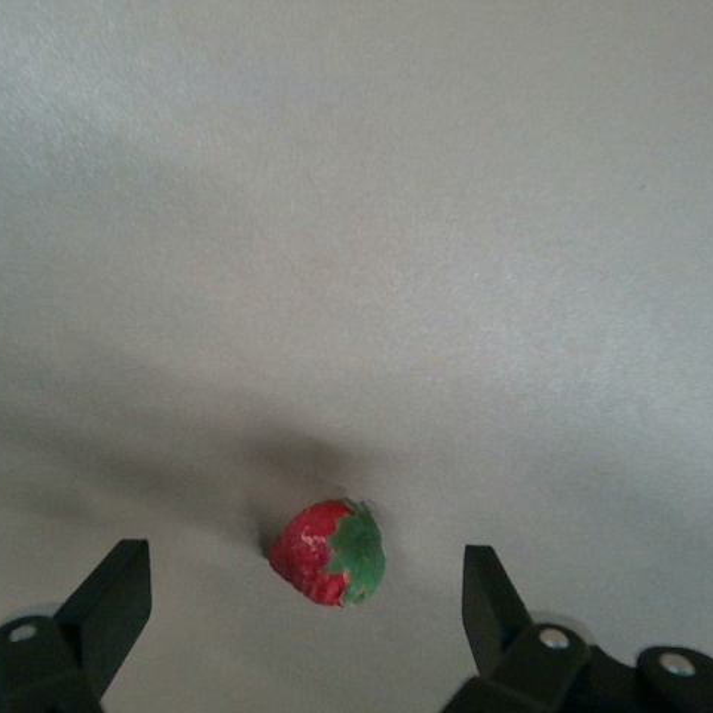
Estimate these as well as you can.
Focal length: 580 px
measured fingertip distance to the small red strawberry seen at 327,553:
1 cm
